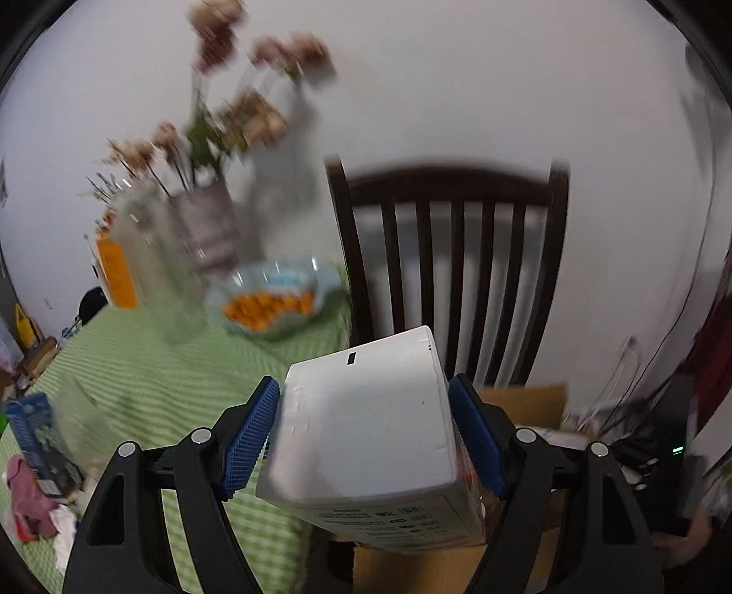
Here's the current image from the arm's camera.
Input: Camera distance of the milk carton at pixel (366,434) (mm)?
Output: 89 millimetres
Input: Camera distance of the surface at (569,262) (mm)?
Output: 526 millimetres
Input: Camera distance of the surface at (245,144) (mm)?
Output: 361 millimetres
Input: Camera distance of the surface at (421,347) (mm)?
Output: 115 millimetres
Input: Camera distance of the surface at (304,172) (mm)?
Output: 499 millimetres
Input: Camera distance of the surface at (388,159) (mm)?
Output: 470 millimetres
